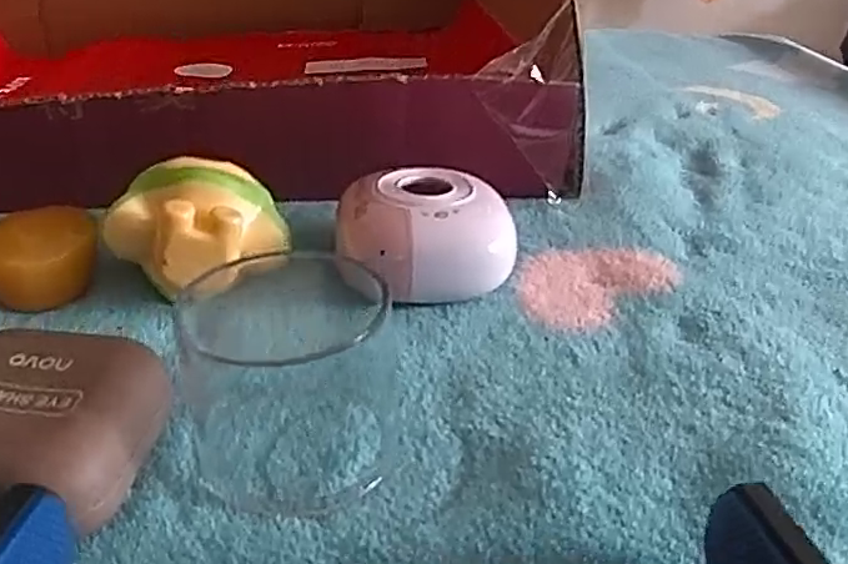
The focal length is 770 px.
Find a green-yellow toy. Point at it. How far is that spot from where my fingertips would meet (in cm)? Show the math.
Where the fingertips would meet: at (394, 481), depth ≈ 12.9 cm
Green-yellow toy: at (187, 218), depth ≈ 17.3 cm
Forward = object depth − fingertip depth = 17.3 − 12.9 = 4.4 cm
Right of the fingertips ≈ -4.8 cm
Down from the fingertips ≈ -4.9 cm
Distance = √(forward² + right² + down²) = √(4.4² + (-4.8)² + (-4.9)²) = 8.1 cm
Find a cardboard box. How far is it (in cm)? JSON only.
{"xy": [306, 4], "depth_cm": 45.3}
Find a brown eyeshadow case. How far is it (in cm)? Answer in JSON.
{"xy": [70, 416], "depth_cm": 12.4}
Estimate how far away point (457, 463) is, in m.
0.139
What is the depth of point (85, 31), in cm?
45.5
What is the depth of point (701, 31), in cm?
125.3
